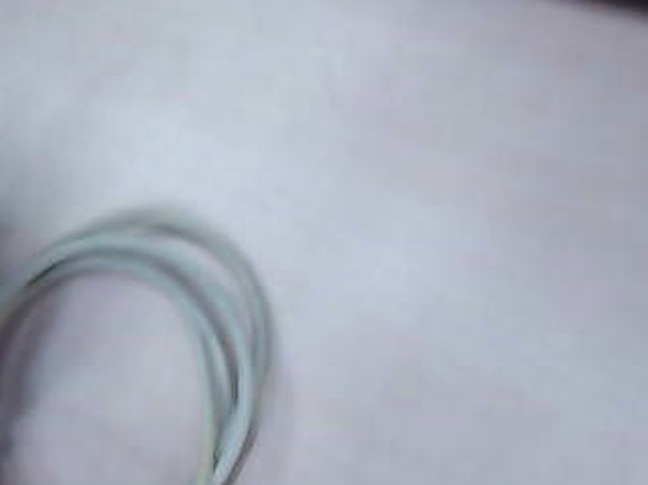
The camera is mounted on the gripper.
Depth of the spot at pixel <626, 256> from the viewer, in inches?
Roughly 7.3in.

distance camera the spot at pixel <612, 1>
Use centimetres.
Maybe 20.2cm.

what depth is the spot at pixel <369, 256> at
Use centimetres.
About 21.0cm from the camera.

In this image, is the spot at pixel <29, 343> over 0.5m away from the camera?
No.

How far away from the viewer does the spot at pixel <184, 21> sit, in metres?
The depth is 0.254m.

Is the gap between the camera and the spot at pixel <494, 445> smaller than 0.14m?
No.

